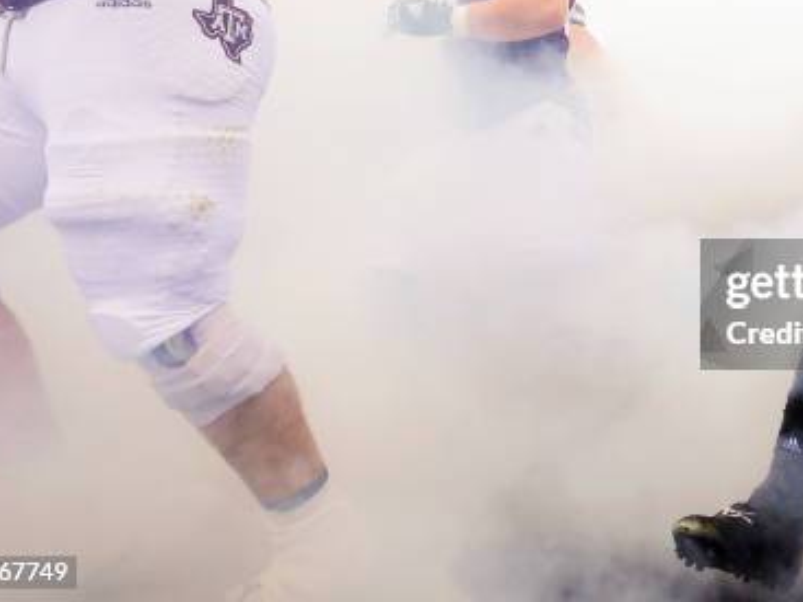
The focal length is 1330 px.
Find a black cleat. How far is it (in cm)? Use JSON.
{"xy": [745, 543], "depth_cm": 268.1}
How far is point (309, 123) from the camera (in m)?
3.01
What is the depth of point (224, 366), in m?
2.52
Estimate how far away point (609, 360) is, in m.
3.01
